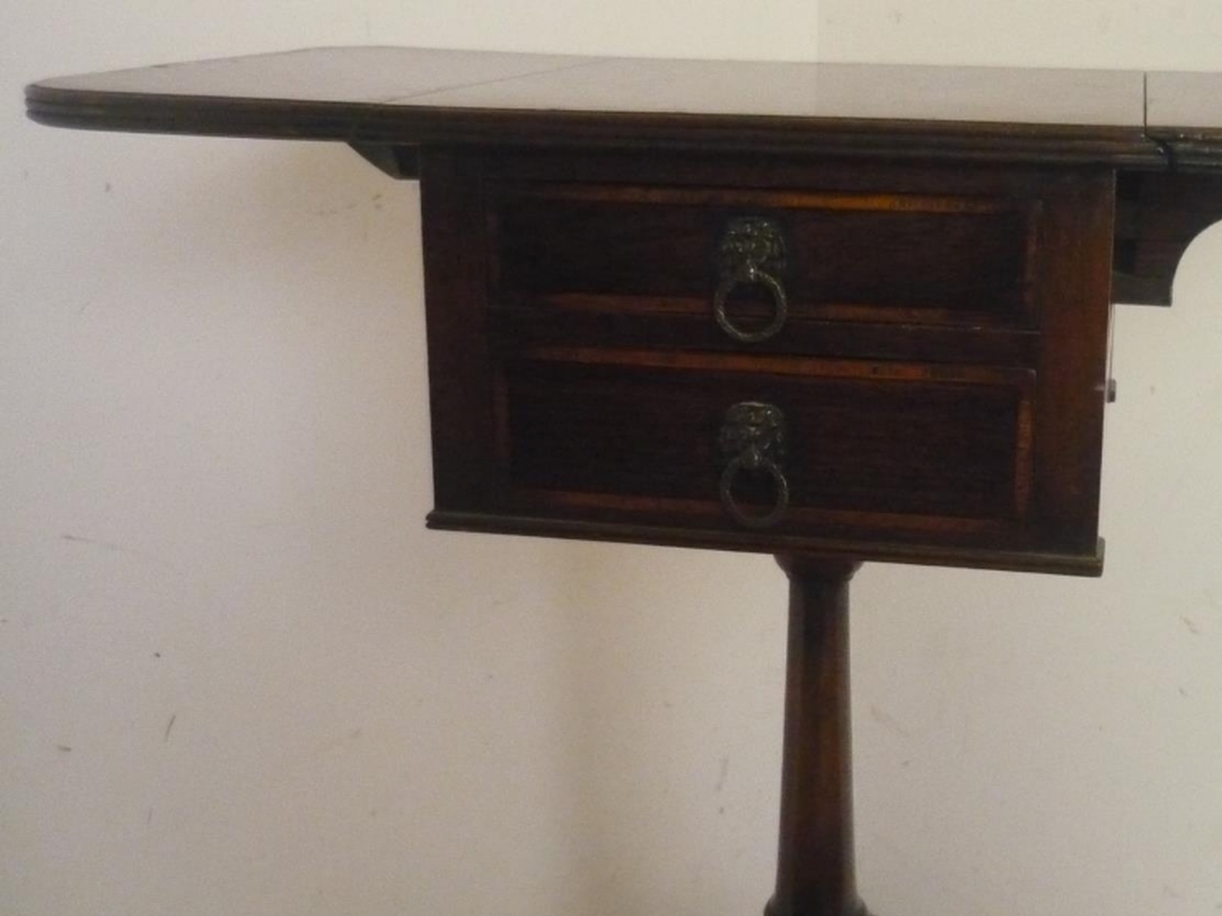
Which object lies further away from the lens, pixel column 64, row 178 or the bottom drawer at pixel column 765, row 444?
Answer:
Pixel column 64, row 178
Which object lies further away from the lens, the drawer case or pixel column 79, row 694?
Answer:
Pixel column 79, row 694
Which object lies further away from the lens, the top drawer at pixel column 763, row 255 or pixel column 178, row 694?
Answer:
Pixel column 178, row 694
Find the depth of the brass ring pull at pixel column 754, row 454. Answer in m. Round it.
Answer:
About 1.3 m
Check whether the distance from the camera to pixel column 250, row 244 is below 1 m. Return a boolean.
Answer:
False
